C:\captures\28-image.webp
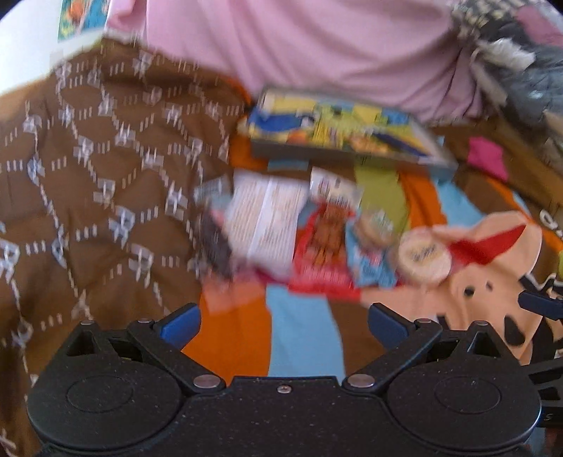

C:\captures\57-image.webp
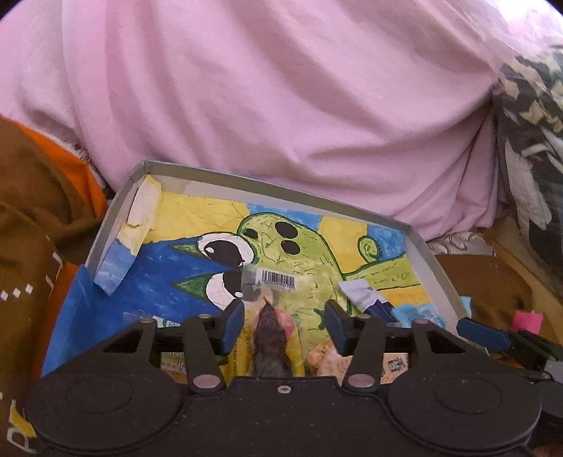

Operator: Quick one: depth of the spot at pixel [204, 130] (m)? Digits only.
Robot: 0.226
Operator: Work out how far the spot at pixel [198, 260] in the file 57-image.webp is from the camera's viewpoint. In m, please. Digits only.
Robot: 0.209
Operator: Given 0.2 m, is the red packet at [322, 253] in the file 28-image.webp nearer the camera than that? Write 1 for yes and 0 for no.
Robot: 0
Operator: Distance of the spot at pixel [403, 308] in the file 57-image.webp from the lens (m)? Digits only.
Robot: 0.261
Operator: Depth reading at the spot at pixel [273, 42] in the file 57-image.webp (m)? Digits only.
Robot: 0.202
